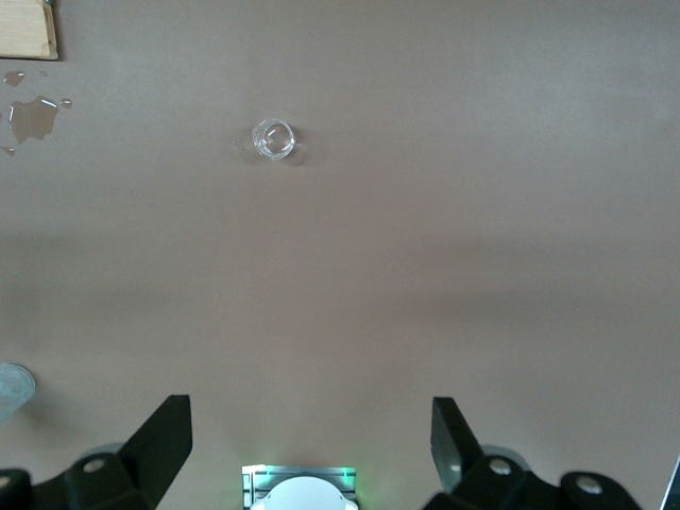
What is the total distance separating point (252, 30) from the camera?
518 millimetres

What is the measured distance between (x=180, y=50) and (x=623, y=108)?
0.598m

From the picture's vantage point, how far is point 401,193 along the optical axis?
0.582 metres

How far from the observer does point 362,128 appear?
55.6 cm

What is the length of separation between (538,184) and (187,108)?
1.627ft

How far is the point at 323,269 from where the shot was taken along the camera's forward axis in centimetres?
61.0

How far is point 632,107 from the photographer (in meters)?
0.560

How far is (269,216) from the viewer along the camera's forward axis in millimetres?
585

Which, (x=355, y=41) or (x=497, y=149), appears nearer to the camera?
(x=355, y=41)

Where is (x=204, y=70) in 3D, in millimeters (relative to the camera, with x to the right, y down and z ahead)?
(-179, -242, 530)

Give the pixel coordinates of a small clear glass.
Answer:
[273, 138]

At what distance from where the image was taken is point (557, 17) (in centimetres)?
52.5

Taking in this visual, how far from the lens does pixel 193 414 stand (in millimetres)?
674

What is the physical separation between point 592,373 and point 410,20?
613 mm

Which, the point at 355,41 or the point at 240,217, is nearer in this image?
the point at 355,41

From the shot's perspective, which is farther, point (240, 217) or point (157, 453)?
point (240, 217)

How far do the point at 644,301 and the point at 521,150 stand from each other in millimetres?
323

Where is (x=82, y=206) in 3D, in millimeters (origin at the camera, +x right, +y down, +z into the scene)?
(-366, -71, 574)
